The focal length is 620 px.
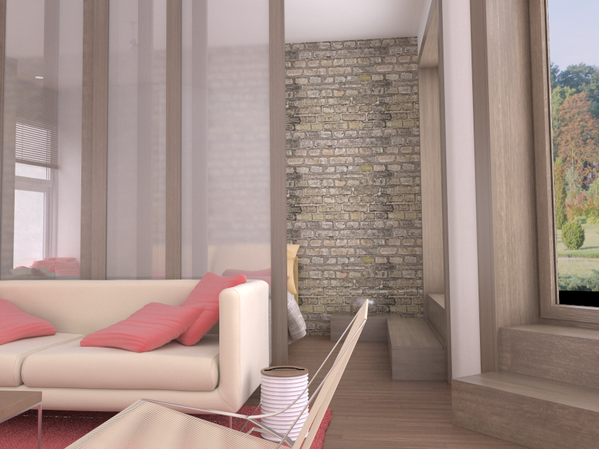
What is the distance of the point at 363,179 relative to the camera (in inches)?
267

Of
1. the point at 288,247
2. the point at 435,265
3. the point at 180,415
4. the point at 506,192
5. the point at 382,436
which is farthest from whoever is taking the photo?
the point at 288,247

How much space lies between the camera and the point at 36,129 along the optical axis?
433cm

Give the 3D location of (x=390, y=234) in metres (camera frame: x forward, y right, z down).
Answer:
(6.72, 0.98, 0.10)

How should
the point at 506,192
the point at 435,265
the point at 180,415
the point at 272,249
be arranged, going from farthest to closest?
the point at 435,265 → the point at 272,249 → the point at 506,192 → the point at 180,415

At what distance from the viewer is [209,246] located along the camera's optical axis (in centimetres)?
405

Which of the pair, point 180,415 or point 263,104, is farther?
point 263,104

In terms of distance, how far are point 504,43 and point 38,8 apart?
318cm

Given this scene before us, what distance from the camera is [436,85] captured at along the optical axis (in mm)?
6282

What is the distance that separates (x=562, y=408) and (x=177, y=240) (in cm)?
245

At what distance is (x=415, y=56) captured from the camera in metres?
6.75

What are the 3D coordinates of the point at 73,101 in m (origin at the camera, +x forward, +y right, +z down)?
(4.30, -1.58, -0.86)

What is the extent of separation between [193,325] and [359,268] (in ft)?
12.0

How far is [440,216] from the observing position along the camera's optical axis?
623 cm

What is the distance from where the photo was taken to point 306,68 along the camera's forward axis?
6.89 meters

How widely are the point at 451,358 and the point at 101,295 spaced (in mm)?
2364

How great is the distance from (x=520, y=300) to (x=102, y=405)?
239 centimetres

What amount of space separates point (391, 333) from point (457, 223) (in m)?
1.54

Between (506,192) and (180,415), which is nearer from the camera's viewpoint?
(180,415)

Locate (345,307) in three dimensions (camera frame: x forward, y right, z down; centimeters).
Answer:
(675, 50, 90)

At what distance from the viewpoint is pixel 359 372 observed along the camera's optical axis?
4719 millimetres

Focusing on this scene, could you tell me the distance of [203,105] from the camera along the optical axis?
161 inches

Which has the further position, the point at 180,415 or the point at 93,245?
the point at 93,245
